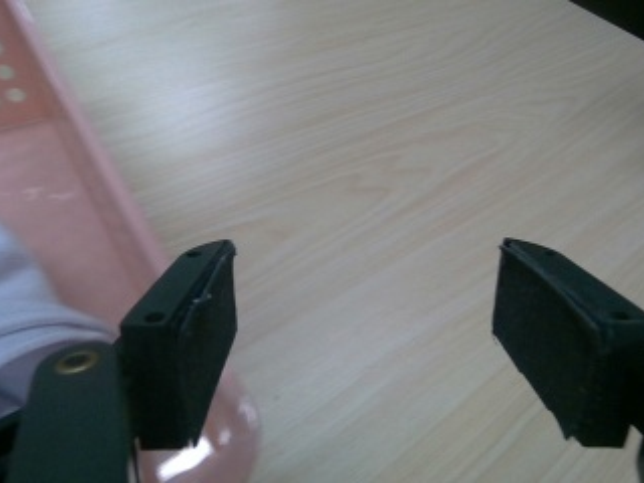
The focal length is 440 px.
distance from camera to point x=361, y=389 ... 21.7 cm.
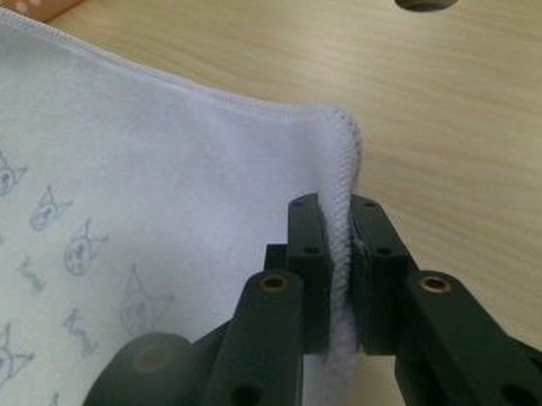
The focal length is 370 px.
distance from camera to point x=373, y=215 ... 9.2 cm.
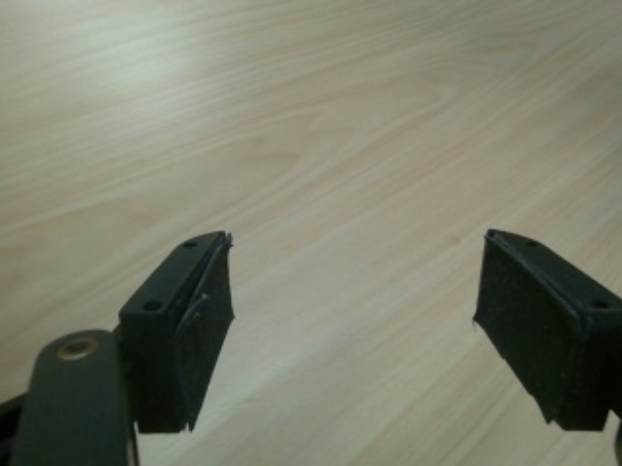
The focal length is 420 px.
distance from camera to point x=531, y=410 ... 17.5 cm.
